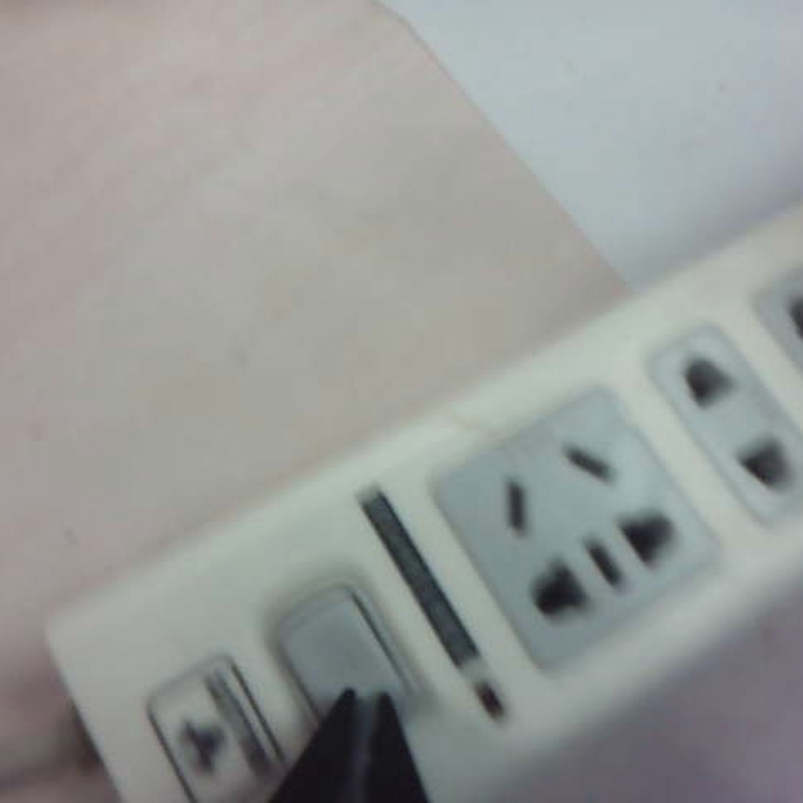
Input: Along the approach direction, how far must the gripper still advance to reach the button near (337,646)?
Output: 0.6 centimetres.
